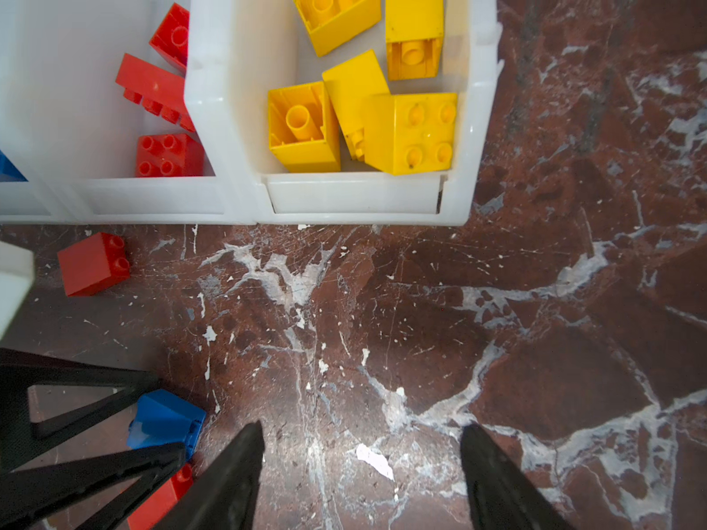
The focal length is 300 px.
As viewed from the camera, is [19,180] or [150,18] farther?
[150,18]

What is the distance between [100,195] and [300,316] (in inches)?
5.42

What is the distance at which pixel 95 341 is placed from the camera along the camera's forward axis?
0.737 feet

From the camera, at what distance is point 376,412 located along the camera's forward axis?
0.185m

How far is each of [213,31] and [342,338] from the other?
0.533 feet

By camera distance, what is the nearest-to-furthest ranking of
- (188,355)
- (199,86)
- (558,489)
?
(199,86) < (558,489) < (188,355)

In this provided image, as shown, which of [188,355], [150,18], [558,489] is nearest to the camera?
[558,489]

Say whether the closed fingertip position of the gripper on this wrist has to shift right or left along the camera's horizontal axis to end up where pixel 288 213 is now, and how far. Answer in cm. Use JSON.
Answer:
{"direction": "left", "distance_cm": 3.7}

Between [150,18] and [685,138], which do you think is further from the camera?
[150,18]

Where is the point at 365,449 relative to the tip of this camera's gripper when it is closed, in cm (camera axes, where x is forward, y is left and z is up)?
(9.0, -0.7, -5.6)

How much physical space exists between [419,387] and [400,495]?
0.199ft

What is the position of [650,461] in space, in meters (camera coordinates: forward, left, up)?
(0.157, -0.160, -0.099)

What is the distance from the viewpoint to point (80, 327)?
0.748ft

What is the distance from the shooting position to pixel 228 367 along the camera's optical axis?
0.204 meters

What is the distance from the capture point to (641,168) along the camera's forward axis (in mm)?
170

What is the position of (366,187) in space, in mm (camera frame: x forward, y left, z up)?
(153, -6, 37)

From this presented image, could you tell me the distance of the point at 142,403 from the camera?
19.6 centimetres

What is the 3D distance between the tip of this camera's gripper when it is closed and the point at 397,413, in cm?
9.8

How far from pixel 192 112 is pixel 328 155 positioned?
0.068m

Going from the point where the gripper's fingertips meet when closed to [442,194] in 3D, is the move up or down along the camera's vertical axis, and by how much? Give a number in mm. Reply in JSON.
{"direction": "up", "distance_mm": 83}

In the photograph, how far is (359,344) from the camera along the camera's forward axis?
190 millimetres

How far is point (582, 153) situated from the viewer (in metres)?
0.176

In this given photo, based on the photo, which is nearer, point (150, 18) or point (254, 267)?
point (254, 267)

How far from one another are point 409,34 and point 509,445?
0.224 meters

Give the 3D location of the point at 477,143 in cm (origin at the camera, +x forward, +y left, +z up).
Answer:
(12.7, -5.3, 4.8)

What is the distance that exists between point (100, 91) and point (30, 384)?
17.3 centimetres

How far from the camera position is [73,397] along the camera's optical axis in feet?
0.734
